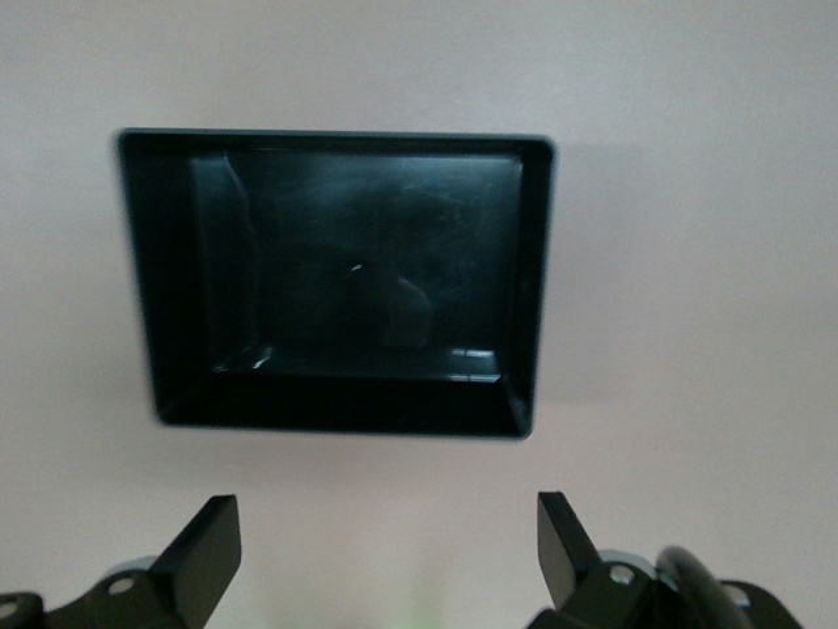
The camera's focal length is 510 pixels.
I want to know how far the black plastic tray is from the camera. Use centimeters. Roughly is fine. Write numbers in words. Forty-nine centimetres.
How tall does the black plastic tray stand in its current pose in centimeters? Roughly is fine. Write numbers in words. Eight centimetres.
